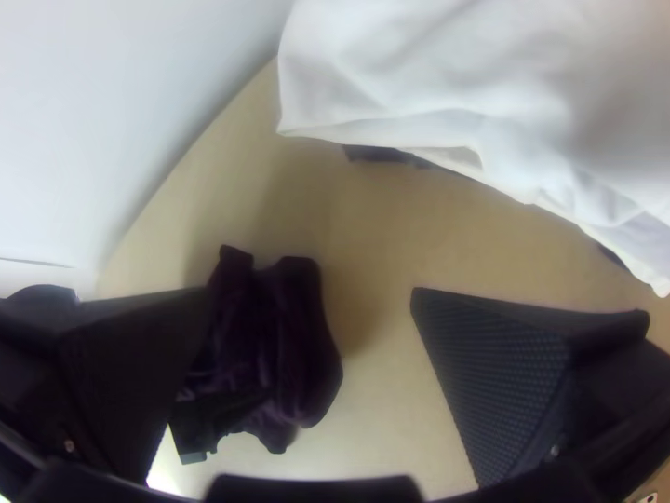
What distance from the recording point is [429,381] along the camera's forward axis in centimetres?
24.1

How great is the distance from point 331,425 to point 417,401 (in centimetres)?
9.6

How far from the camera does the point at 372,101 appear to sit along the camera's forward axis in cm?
13.6

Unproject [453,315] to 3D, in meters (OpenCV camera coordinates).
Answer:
(0.032, 0.018, 0.081)

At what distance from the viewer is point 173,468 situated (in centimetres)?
48.5

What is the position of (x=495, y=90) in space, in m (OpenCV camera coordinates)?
(0.063, -0.060, 0.101)

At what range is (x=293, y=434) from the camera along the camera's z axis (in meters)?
0.315

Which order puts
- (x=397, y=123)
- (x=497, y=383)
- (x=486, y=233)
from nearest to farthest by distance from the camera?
(x=497, y=383) < (x=397, y=123) < (x=486, y=233)

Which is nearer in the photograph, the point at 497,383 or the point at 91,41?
the point at 497,383

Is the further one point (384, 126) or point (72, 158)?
point (72, 158)

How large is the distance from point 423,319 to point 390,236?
0.571ft

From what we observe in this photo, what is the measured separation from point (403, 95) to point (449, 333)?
0.101 m

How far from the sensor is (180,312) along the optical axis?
8.1cm

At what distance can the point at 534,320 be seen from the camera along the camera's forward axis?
5.5cm

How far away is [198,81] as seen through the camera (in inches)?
20.07

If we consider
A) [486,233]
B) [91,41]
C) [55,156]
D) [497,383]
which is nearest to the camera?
[497,383]

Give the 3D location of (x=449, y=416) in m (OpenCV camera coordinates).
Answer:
(0.095, 0.139, 0.228)

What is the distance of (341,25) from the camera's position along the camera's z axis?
0.130 metres

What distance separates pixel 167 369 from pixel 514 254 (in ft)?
0.736

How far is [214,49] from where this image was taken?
45.7 cm

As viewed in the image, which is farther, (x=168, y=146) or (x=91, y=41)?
(x=168, y=146)

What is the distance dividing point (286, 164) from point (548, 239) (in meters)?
0.271

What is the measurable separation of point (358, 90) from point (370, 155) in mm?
138
